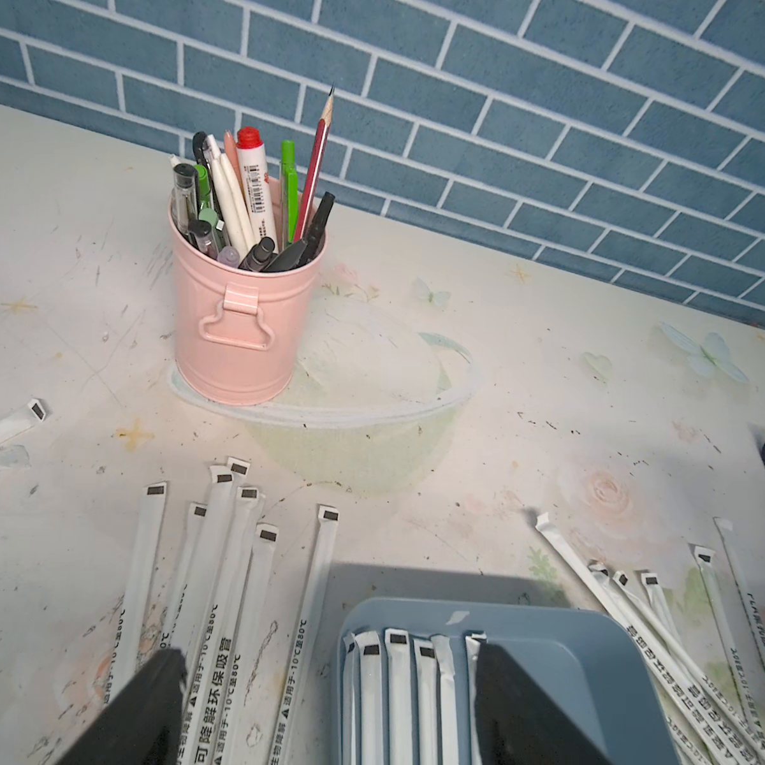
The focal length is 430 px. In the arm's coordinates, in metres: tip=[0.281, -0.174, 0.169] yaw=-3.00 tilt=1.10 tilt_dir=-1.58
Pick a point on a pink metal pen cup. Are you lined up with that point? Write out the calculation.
Pink metal pen cup: at (238, 318)
Where the gripper would land if lowered straight down: (239, 699)
Offset right in the image ≈ -0.029 m
Offset up in the image ≈ 0.173 m
Image right, in the arm's axes = (cos(yaw), sin(yaw)) = (cos(-3.00), sin(-3.00)) = (-0.990, -0.141)
Image up, in the arm's axes = (-sin(yaw), cos(yaw)) = (0.141, -0.990)
Move = offset right * image right + offset up * image up = -0.029 * (-0.990, -0.141) + 0.173 * (0.141, -0.990) = (0.053, -0.167) m
Target = tip + move = (0.281, -0.174) + (0.053, -0.167) = (0.334, -0.341) m
Distance to move = sqrt(0.053^2 + (-0.167)^2) = 0.175 m
Lined up (within 0.02 m)? 0.175 >= 0.02, so no
